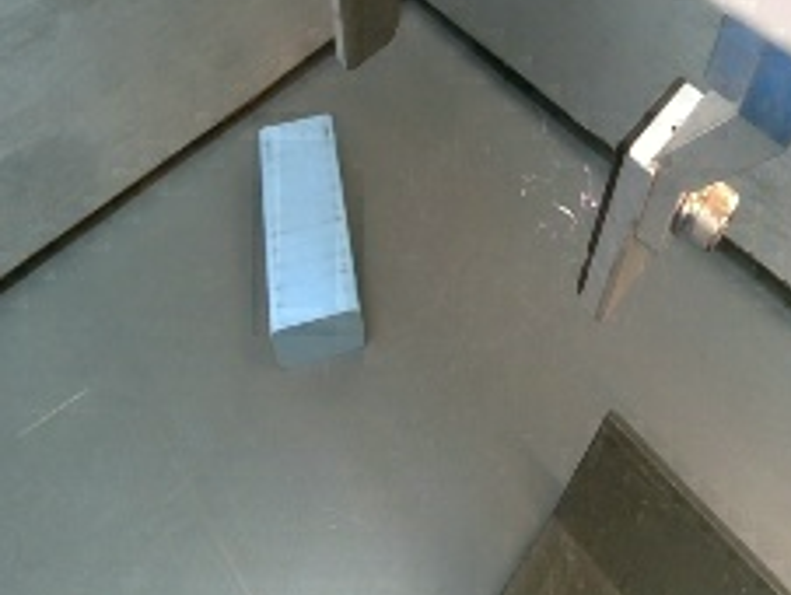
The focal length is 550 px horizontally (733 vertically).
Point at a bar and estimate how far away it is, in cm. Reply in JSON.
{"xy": [309, 232], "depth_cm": 26.5}
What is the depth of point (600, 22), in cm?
32.0
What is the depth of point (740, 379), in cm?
25.9
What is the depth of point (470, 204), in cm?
30.8
